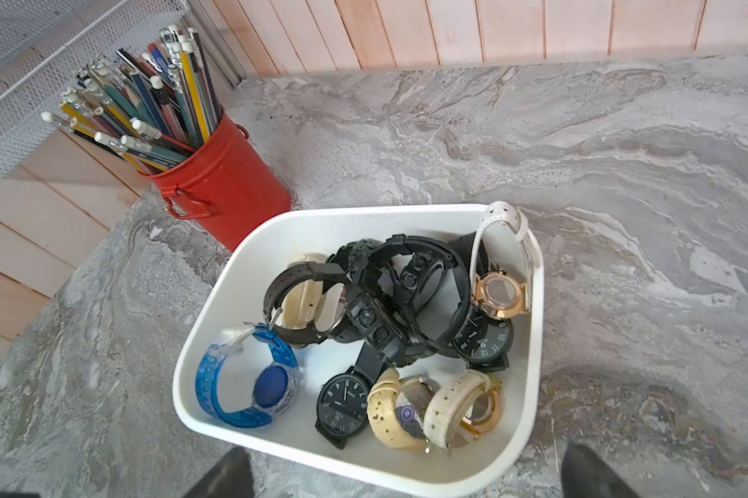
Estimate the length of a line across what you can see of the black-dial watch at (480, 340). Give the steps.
Physical size ≈ 3.2 cm
Edge pixels: (459, 332), (507, 351)
Size in pixels = √((507 - 459)² + (351 - 332)²) = 52 px
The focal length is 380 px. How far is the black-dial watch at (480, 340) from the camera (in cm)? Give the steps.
Distance from the camera = focal length × physical size / size in pixels = 380 × 3.2 / 52 = 23.4 cm
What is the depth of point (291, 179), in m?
0.47
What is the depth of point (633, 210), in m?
0.30
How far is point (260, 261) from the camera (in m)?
0.33
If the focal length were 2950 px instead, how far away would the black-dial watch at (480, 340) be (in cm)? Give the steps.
Distance from the camera = focal length × physical size / size in pixels = 2950 × 3.2 / 52 = 181.5 cm
